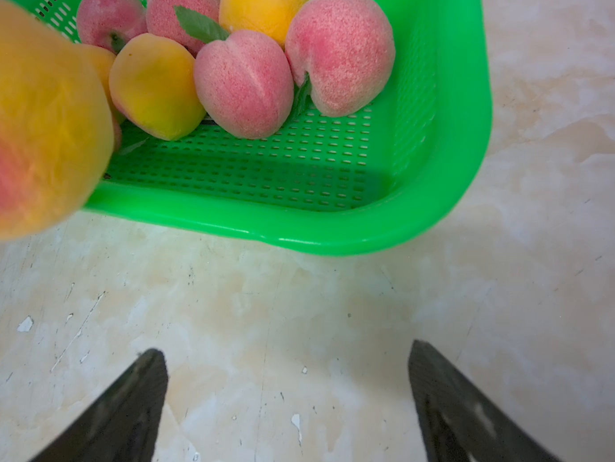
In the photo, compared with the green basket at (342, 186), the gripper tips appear lower.
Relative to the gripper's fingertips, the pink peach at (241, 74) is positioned 3.3 cm left, 6.5 cm up and 15.2 cm forward.
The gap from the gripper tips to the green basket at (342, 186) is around 14.7 cm.
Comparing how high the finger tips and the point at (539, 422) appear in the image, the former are higher.
